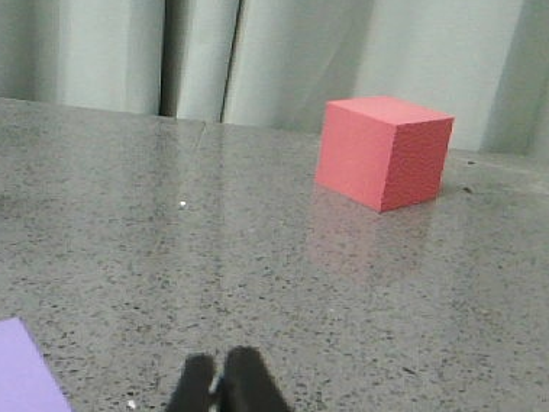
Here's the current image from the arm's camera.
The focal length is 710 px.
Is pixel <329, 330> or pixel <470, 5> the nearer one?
Pixel <329, 330>.
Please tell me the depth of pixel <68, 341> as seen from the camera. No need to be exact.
291 mm.
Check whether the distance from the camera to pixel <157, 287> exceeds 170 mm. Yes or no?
Yes.
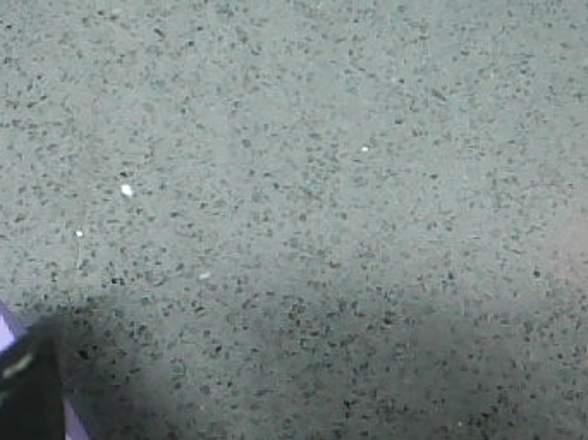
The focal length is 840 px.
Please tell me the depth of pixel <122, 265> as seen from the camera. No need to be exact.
279 mm.
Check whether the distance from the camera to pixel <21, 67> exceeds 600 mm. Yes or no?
No.
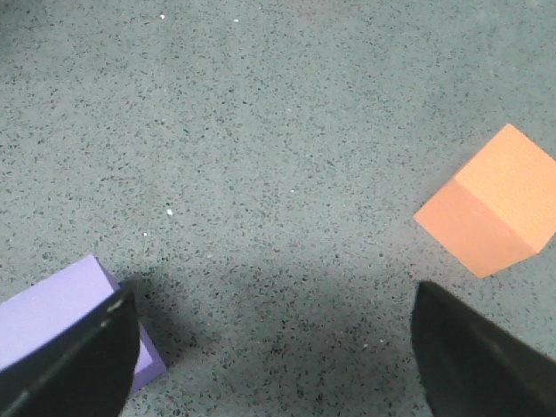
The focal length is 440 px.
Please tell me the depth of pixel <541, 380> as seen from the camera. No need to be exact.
71 mm.
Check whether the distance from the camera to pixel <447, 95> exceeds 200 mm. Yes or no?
Yes.
